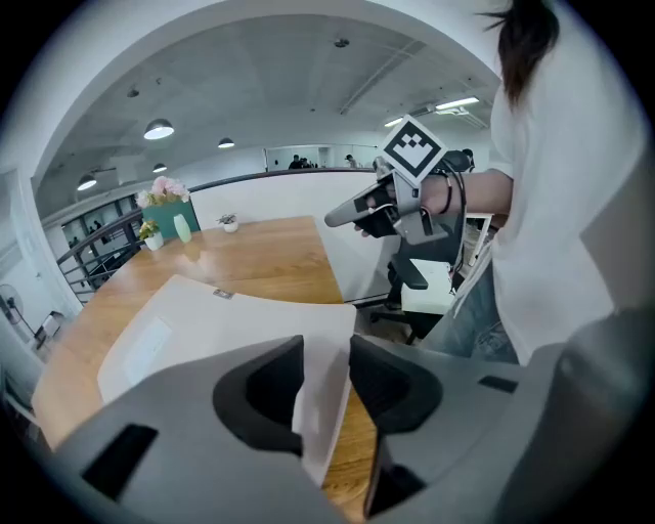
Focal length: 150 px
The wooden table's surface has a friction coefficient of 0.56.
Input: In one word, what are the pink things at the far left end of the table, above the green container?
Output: Flowers
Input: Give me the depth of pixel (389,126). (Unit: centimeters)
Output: 431.9
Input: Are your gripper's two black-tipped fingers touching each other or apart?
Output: They are apart, with a gap between them.
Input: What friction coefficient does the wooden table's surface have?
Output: It is 0.56.
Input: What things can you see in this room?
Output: I can see a wooden table with a large pale sheet on it, potted plants and flowers, a person holding a gripper device, a railing and ceiling lamps.
